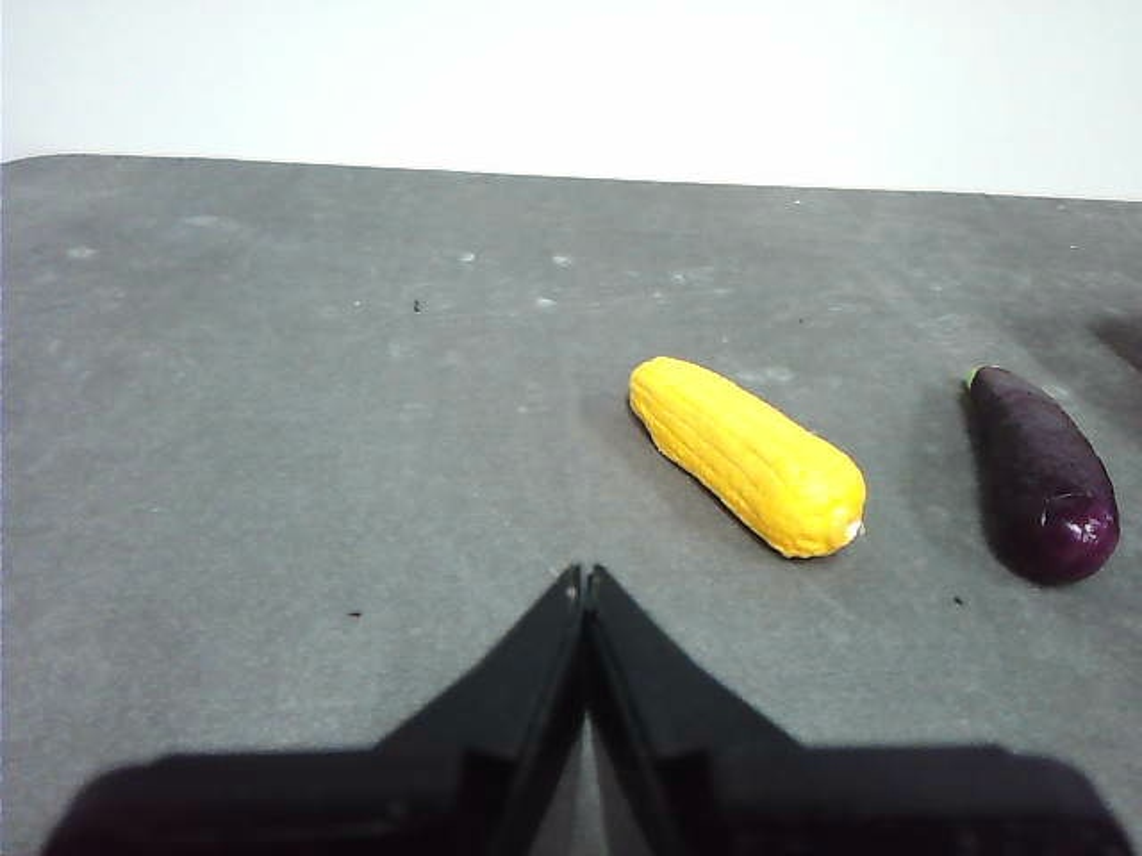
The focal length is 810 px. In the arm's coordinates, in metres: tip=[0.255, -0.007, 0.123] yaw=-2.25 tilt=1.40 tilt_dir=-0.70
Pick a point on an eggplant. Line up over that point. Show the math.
Eggplant: at (1044, 473)
Spot straight below the gripper: below the image
Error right in the image ~ 0.187 m
Error up in the image ~ 0.164 m
Image right, in the arm's axes = (cos(yaw), sin(yaw)) = (cos(-2.25), sin(-2.25)) = (-0.628, -0.778)
Image up, in the arm's axes = (-sin(yaw), cos(yaw)) = (0.778, -0.628)
Move = error right * image right + error up * image up = 0.187 * (-0.628, -0.778) + 0.164 * (0.778, -0.628) = (0.010, -0.248) m
Target = tip + move = (0.255, -0.007) + (0.010, -0.248) = (0.265, -0.255) m
Distance to move = sqrt(0.010**2 + (-0.248)**2) = 0.248 m
Already lined up (within 0.02 m)? 0.248 >= 0.02, so no
